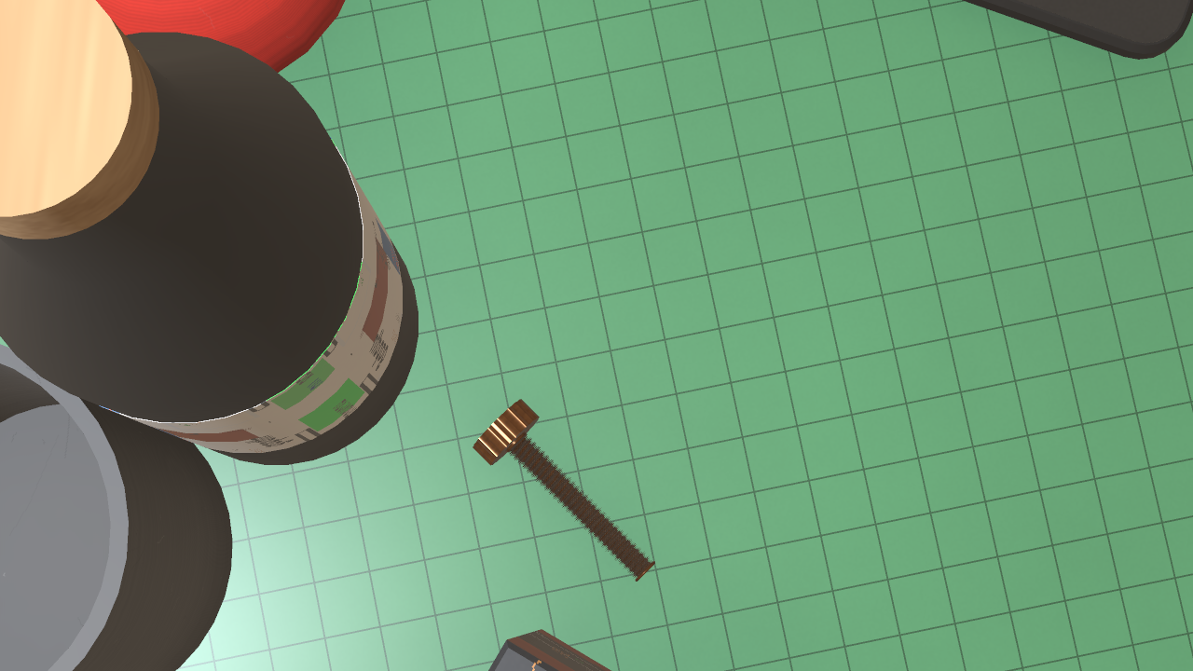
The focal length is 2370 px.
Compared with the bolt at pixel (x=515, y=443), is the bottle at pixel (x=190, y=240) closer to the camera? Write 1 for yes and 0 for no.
1

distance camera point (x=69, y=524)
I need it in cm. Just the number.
49.8

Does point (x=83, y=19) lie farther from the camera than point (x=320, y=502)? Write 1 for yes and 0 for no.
0

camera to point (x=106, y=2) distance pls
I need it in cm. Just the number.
45.8

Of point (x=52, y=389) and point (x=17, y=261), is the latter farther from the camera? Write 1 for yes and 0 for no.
0

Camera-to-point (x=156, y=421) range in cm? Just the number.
38.9

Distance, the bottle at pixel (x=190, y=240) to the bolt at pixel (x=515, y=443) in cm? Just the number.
17.3

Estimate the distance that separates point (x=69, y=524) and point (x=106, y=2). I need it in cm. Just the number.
11.3

